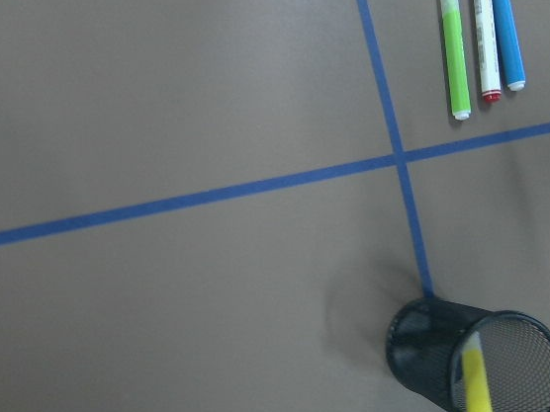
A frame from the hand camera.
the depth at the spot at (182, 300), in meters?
0.342 meters.
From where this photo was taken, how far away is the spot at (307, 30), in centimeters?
37.0 centimeters.
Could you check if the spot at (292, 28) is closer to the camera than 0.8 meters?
Yes.
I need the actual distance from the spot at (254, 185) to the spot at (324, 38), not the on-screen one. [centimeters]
13.4 centimeters.
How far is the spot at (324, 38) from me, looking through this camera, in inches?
14.7 inches.
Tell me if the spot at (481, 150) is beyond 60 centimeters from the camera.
No.
